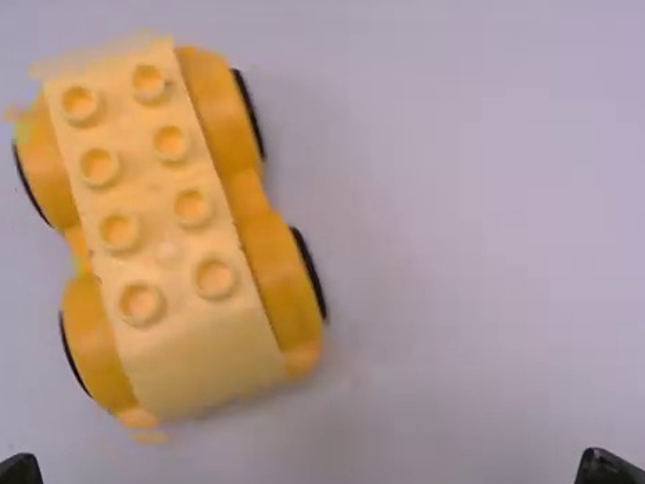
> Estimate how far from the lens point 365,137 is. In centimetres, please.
16.8
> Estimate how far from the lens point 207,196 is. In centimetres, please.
11.6
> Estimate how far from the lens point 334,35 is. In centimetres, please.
17.8
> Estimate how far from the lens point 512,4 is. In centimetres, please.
18.4
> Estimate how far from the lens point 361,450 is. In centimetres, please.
14.1
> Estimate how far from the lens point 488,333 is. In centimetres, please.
15.2
